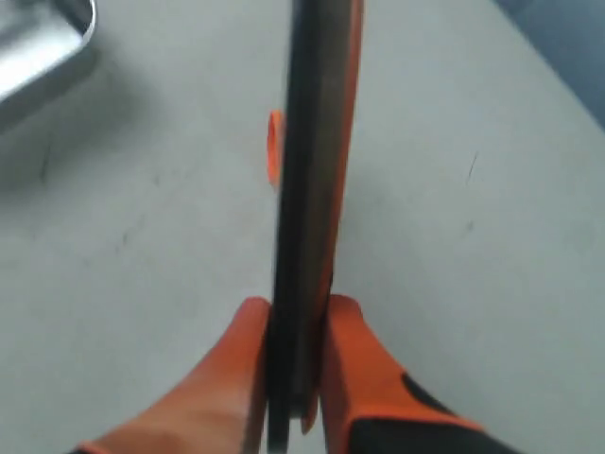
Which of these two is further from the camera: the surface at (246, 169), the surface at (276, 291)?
The surface at (246, 169).
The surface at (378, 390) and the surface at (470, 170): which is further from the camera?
The surface at (470, 170).
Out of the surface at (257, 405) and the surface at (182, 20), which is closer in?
The surface at (257, 405).
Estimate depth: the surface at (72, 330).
0.313 m.
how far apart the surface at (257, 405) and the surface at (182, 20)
0.355 m.
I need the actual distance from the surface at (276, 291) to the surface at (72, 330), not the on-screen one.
0.270 m.
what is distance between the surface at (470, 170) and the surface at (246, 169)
0.195 m.
